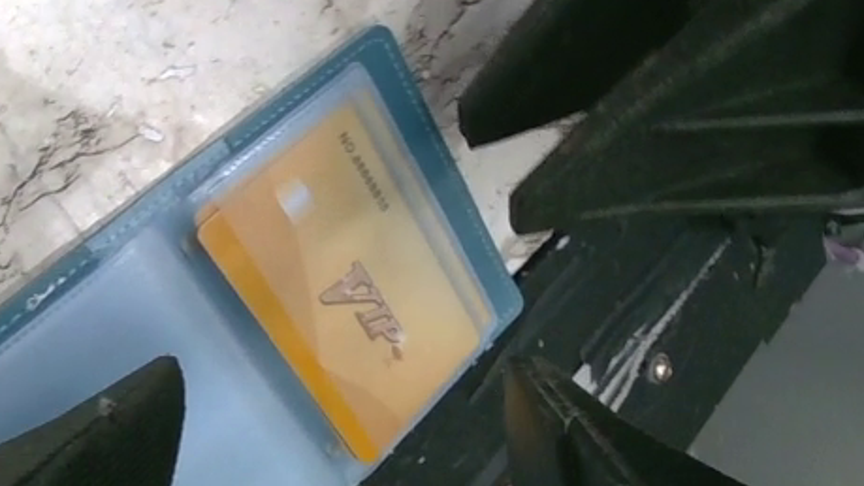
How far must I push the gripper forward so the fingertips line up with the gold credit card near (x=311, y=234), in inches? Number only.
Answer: 2.4
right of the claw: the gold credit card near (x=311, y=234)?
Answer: No.
